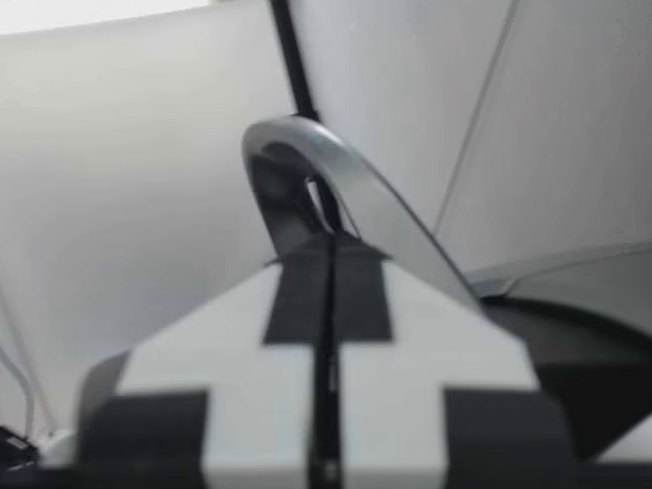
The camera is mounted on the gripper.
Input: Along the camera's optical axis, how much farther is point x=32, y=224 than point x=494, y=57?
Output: 36.1 cm farther.
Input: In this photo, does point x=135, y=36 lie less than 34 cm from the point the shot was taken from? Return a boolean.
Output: False
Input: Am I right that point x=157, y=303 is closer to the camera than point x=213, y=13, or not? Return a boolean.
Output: False
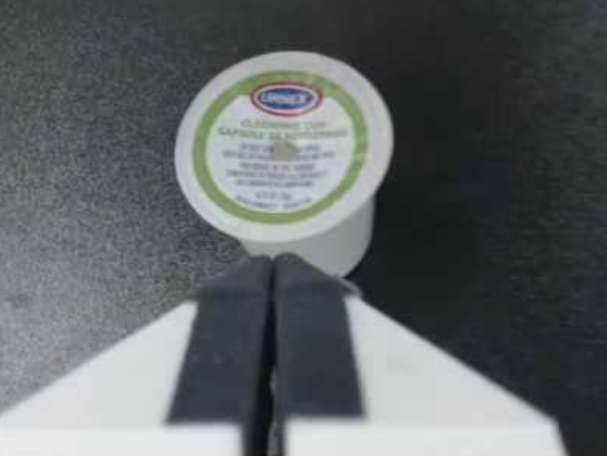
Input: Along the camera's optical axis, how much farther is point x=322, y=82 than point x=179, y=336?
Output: 13.7 cm farther.
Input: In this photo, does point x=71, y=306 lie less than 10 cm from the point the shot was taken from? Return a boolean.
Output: False
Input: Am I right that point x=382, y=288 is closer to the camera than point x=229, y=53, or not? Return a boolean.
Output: True
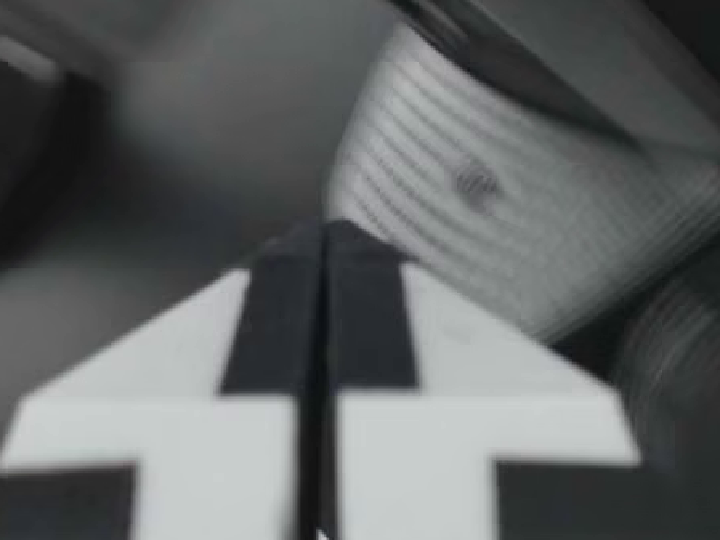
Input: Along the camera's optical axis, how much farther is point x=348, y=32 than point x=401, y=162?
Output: 11.3 cm farther.
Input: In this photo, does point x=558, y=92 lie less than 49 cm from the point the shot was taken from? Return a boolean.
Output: True
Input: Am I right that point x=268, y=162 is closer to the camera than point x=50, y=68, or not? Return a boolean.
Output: True
